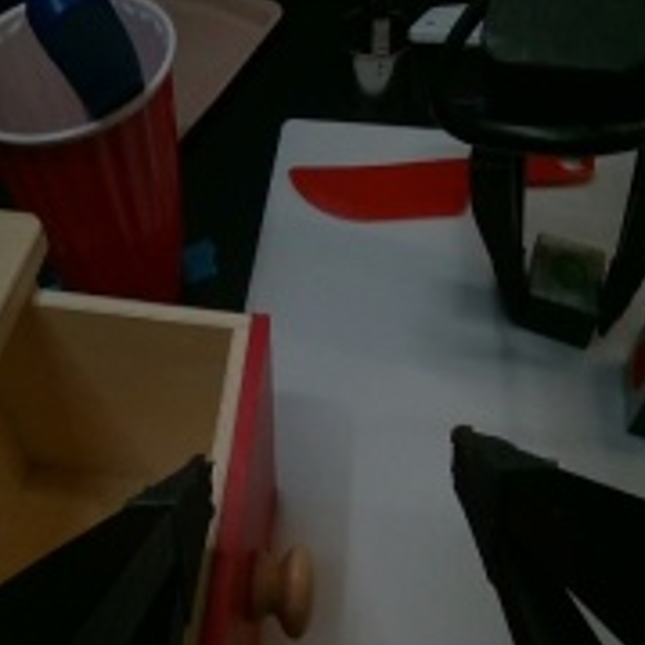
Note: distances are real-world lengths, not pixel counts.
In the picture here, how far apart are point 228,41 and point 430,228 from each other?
23.7 centimetres

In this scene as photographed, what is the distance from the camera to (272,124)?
41.0cm

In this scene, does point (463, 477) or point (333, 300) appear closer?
point (463, 477)

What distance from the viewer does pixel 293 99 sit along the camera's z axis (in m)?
0.43

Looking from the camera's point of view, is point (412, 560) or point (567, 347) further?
point (567, 347)

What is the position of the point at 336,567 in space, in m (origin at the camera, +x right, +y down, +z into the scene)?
(0.006, 0.078, 0.231)

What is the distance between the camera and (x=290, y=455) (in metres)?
0.26

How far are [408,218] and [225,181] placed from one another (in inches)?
4.86

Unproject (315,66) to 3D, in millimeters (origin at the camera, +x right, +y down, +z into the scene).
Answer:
(-6, -151, 452)

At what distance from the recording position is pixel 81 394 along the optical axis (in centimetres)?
21.0

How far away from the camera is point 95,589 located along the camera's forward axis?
0.08 metres

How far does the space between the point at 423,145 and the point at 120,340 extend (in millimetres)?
258

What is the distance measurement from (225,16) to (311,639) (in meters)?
0.42

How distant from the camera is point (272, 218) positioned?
0.35 m

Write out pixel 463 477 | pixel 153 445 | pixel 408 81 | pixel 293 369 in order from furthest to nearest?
pixel 408 81, pixel 293 369, pixel 153 445, pixel 463 477

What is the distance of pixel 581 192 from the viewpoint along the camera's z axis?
35.5 cm

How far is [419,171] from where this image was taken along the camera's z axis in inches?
14.53

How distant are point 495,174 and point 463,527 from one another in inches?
4.76

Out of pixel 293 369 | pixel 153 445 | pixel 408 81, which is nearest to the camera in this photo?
pixel 153 445

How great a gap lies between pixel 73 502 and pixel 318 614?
0.11 meters

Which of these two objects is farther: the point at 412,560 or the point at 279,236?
the point at 279,236

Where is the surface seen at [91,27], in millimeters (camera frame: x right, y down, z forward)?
(-74, -71, 182)

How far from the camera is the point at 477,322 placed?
11.84 inches
